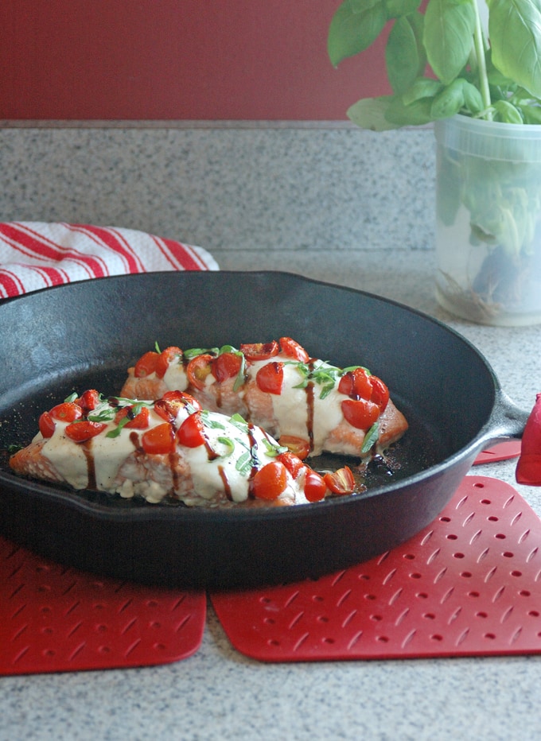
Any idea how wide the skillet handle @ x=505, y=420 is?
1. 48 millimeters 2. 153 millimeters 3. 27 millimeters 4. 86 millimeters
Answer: 3
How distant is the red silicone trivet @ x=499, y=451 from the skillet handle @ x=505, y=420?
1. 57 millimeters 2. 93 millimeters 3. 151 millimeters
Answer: 2
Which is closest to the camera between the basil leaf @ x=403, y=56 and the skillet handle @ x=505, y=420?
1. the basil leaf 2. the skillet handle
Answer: 2
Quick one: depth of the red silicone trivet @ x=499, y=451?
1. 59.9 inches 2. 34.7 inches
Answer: 2
